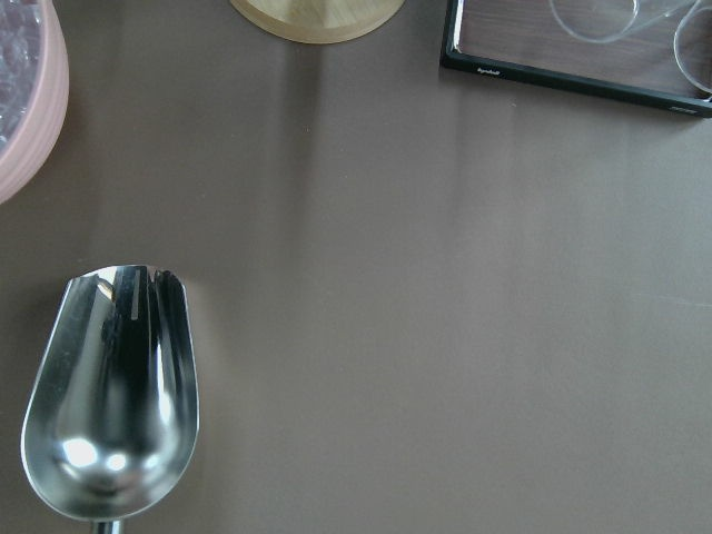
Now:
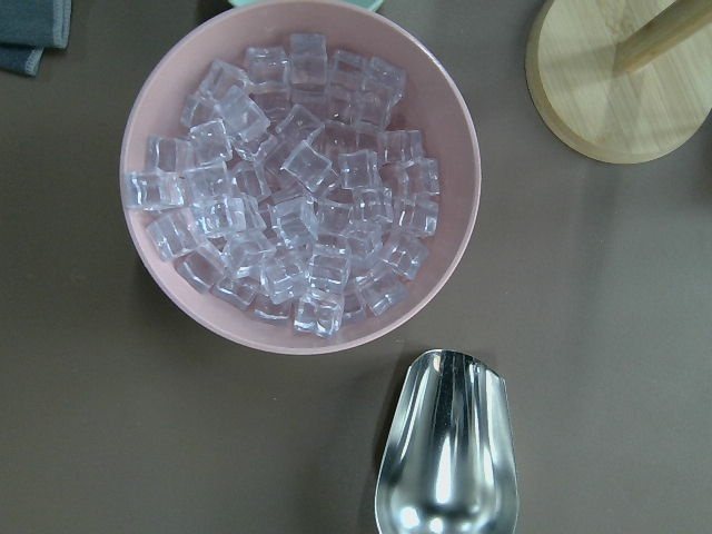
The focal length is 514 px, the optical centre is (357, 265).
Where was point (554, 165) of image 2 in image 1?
[247, 50]
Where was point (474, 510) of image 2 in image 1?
[155, 439]
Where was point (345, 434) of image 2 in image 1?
[20, 372]
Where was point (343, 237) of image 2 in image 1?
out of view
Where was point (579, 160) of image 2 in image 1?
[275, 43]
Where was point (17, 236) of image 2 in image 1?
out of view
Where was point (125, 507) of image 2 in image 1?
out of view
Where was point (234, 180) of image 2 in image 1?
out of view
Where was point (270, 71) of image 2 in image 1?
out of view
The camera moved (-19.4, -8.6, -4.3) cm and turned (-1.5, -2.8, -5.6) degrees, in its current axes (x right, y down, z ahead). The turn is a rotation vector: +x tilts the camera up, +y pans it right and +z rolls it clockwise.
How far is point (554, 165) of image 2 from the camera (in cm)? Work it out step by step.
Match in image 1: (247, 50)
Lens distortion: small
With the camera's turn undone = (247, 50) rotated by (1.5, 2.8, 5.6) degrees = (294, 27)
Disparity in x = 294 - 554 = -260 px
Pixels from centre = 294 - 357 = -63 px
Depth = (focal length * move right - pixels from centre * move ahead) / disparity = (514 * (-19.4) - (-63) * (-4.3)) / (-260) = (-9971.6 - 270.9) / (-260) = -10242.5 / (-260) = 39.4 cm
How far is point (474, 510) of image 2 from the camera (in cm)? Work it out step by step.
Match in image 1: (155, 439)
Lens distortion: small
With the camera's turn undone = (155, 439) rotated by (1.5, 2.8, 5.6) degrees = (170, 402)
Disparity in x = 170 - 474 = -304 px
Pixels from centre = 170 - 357 = -187 px
Depth = (focal length * move right - pixels from centre * move ahead) / disparity = (514 * (-19.4) - (-187) * (-4.3)) / (-304) = (-9971.6 - 804.1) / (-304) = -10775.7 / (-304) = 35.4 cm
